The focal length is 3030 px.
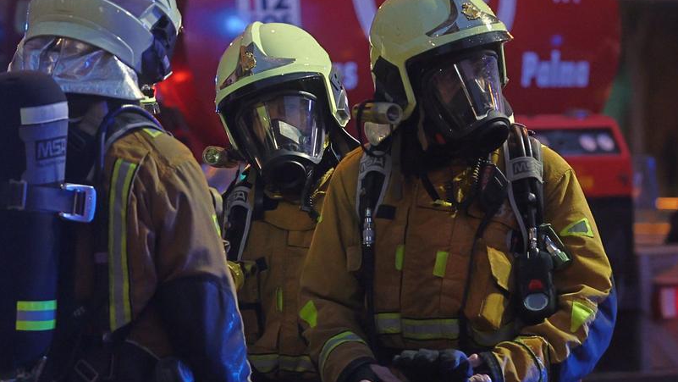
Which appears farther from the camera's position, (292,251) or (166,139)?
(292,251)

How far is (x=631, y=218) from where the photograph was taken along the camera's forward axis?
1408cm

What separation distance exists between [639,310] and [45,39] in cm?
791

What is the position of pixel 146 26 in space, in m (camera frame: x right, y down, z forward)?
(-0.42, -0.36, 6.61)

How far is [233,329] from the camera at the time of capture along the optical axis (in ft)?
20.2

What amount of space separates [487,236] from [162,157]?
44.5 inches

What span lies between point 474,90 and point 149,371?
4.87 feet

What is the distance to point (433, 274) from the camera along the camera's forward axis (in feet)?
23.2

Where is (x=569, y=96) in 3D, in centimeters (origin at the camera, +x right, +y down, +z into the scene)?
(114, -47, 1502)

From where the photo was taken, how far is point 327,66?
31.4 feet

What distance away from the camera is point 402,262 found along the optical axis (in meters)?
7.16

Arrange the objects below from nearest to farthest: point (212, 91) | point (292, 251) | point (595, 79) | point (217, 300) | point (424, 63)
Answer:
point (217, 300), point (424, 63), point (292, 251), point (212, 91), point (595, 79)

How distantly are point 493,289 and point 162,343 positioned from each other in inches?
42.2

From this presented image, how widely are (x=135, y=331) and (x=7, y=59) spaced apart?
8.71 m

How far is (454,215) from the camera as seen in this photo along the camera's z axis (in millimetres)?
7142

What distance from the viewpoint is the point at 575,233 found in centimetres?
707

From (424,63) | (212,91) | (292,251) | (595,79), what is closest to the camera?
(424,63)

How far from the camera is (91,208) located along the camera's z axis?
5.99 meters

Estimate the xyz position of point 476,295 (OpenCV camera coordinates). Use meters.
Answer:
(0.32, 0.24, 6.96)

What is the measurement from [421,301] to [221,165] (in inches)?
110

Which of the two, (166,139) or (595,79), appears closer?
(166,139)

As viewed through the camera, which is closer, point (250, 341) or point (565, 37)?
point (250, 341)

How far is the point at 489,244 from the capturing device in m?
7.03
